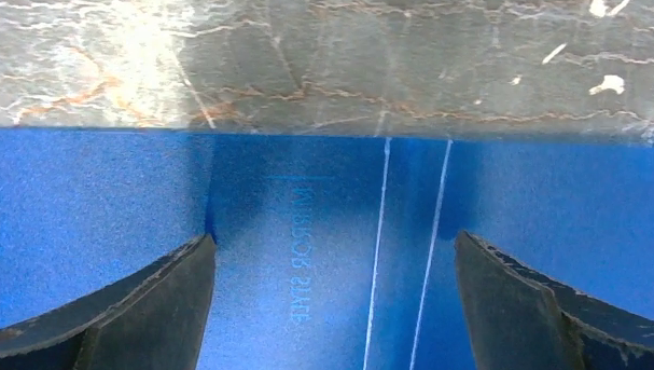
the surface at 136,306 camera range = 9.2 cm
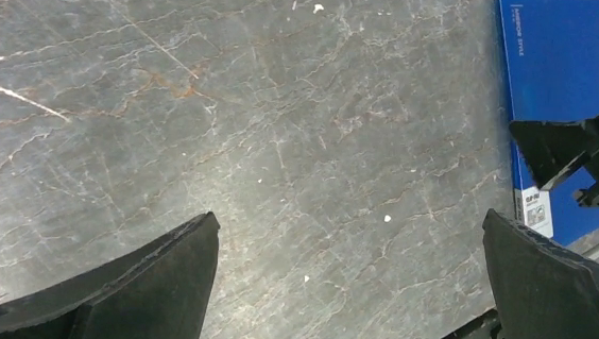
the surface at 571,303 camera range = 8.3 cm
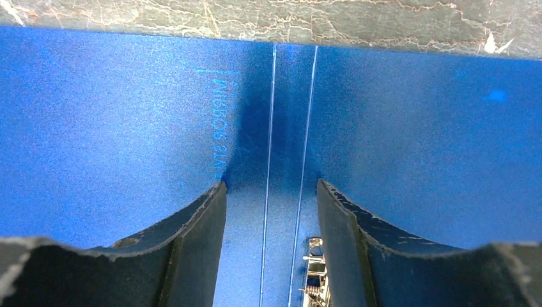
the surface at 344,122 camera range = 13.6 cm
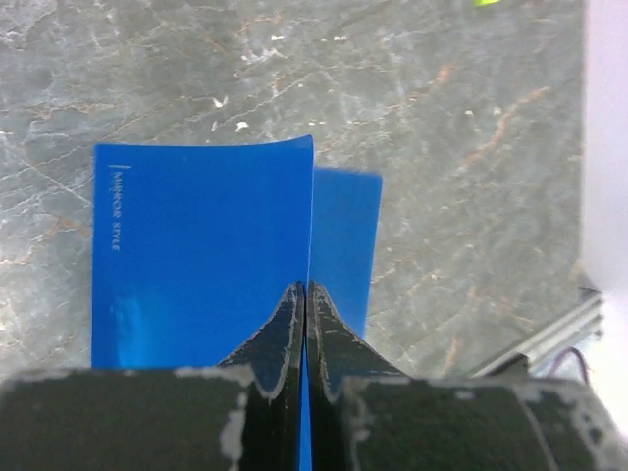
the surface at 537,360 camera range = 62.5 cm
